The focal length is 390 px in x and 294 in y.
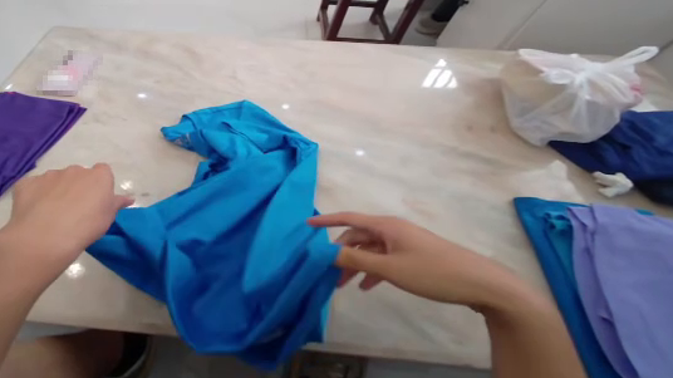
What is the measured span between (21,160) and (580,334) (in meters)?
0.763

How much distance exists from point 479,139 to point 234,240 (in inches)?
19.12

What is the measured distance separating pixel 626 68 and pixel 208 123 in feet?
2.173

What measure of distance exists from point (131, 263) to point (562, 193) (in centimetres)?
64.1

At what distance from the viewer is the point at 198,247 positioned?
0.511 metres

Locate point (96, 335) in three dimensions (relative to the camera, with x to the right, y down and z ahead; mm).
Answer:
(-347, 276, 607)

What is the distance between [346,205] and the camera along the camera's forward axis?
2.057 feet

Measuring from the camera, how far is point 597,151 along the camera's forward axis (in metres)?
0.740

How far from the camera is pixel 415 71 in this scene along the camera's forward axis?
2.696 ft

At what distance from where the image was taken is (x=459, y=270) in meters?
0.355

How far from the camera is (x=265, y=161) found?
1.905ft

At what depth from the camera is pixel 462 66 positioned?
854 millimetres

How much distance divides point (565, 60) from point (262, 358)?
0.678m

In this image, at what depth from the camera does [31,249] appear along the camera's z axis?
0.250 m

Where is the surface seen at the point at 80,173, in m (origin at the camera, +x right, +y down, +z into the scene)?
(-0.233, -0.010, 0.331)

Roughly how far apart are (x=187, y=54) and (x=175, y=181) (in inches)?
15.19

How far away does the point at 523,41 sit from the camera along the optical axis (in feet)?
3.436

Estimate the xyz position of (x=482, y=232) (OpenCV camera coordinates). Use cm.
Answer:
(18.5, 6.3, 65.5)
